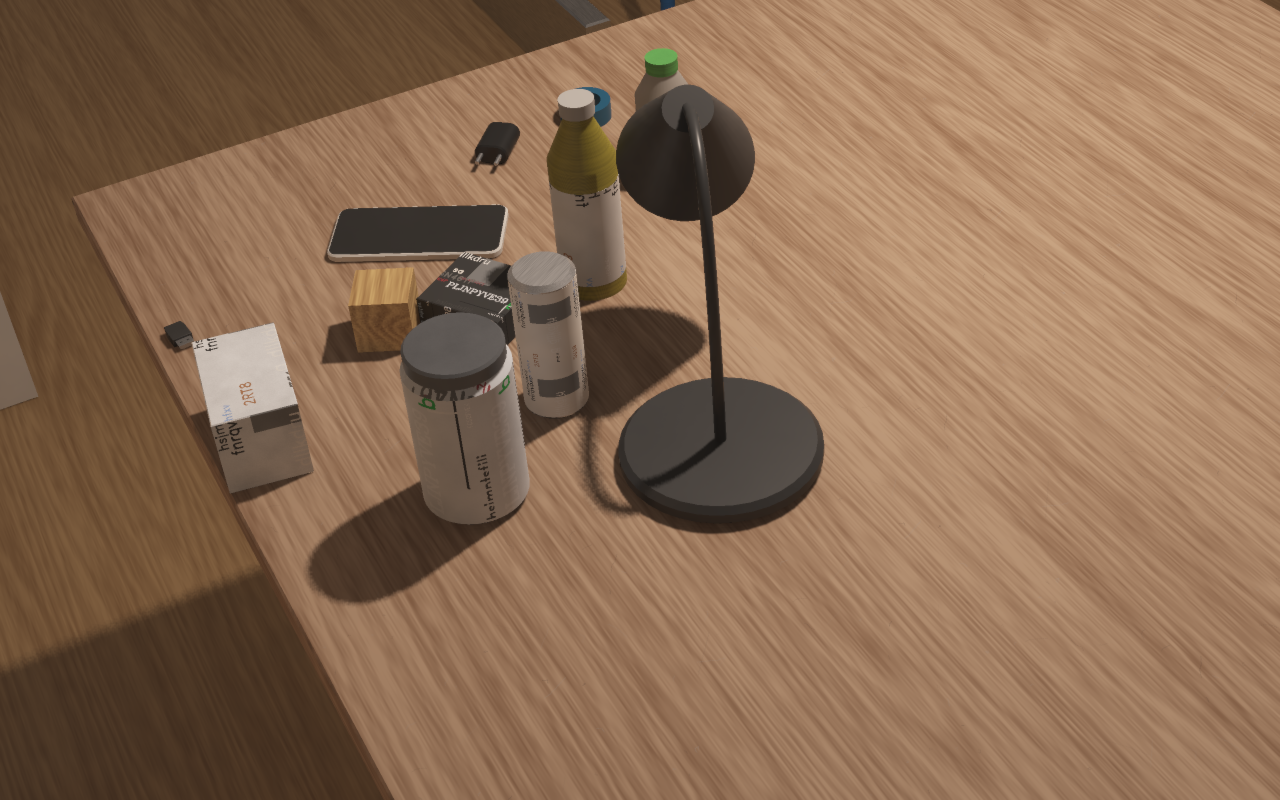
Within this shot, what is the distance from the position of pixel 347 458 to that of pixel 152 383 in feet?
5.246

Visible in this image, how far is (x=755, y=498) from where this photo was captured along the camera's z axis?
1.358 m

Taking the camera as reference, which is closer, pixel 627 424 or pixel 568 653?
pixel 568 653

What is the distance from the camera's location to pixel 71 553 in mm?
2654

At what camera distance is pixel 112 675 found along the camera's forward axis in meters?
2.467

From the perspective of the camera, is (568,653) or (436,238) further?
(436,238)

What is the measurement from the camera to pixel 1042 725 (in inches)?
47.30

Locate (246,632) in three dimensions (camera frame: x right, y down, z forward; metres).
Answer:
(-0.544, 0.322, 2.512)

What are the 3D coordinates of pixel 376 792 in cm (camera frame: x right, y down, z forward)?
(-33.2, 49.4, 228.8)

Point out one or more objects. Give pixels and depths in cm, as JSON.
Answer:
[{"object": "plug", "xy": [497, 143], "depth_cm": 175.4}, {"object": "phone", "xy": [418, 233], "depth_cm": 166.8}]

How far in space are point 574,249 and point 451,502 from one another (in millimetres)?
294

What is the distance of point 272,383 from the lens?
55.66 inches

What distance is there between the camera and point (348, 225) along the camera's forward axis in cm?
168.5

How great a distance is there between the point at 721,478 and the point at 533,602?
17.5cm

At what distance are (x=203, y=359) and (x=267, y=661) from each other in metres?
1.108

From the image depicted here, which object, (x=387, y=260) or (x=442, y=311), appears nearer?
(x=442, y=311)

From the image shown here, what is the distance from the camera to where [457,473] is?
1.340 m

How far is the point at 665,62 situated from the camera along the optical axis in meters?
1.644
